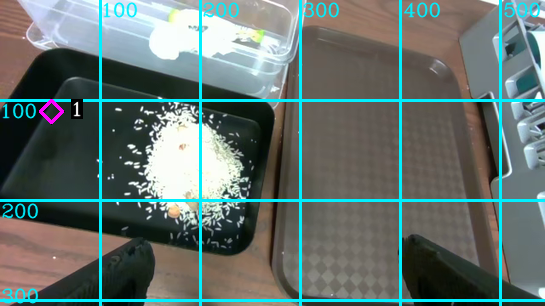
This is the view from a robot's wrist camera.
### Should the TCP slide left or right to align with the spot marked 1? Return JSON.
{"result": "left"}

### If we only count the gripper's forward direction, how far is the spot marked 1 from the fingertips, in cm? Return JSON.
{"result_cm": 23.7}

